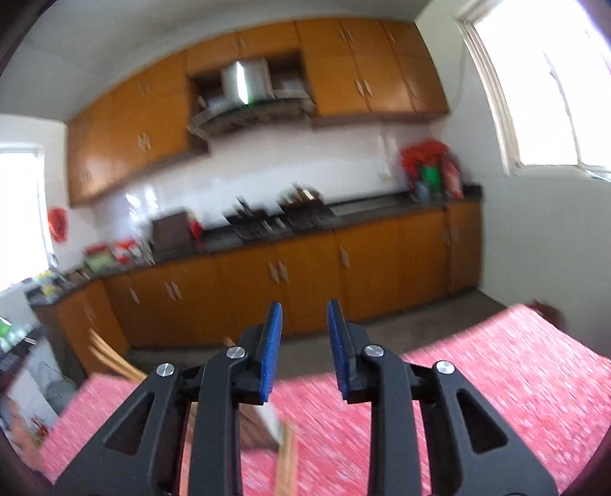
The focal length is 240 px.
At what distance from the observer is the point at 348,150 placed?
5.981 ft

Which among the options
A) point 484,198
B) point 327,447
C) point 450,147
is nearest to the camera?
point 327,447

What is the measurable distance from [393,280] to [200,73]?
2084 mm

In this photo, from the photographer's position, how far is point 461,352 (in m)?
0.374

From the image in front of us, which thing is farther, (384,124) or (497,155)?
(384,124)

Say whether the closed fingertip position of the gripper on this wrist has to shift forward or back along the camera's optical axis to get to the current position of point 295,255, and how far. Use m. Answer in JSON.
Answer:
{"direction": "forward", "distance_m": 1.281}

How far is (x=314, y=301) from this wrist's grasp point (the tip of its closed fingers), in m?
1.392

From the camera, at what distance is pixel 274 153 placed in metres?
1.806

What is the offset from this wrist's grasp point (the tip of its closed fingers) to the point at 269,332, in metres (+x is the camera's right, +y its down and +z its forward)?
(-0.017, 0.000, -0.033)

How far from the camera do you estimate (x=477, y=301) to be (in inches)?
56.51

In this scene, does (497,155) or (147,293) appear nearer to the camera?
(497,155)

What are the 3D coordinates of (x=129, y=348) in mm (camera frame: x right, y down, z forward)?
(-1566, 901, 1522)

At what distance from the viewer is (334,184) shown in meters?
1.877

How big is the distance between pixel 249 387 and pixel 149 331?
2.001m

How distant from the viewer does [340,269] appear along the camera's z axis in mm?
1442

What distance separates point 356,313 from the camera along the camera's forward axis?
1524mm

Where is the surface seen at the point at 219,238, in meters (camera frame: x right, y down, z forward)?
(-0.636, -0.069, 1.671)

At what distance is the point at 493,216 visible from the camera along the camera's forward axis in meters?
1.287

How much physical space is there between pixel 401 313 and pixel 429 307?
242mm

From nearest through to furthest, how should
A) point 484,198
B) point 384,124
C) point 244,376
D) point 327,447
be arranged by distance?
1. point 244,376
2. point 327,447
3. point 484,198
4. point 384,124

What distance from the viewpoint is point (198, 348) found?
157.7 centimetres

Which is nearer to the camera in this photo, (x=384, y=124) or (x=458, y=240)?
(x=458, y=240)

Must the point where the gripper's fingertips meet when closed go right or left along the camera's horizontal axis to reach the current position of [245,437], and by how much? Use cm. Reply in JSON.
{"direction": "left", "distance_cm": 8.8}

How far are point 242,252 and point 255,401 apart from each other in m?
1.374

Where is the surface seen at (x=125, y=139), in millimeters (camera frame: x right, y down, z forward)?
(-1472, -886, 1359)

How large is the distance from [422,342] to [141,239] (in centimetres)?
240.1

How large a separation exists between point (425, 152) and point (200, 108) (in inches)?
73.93
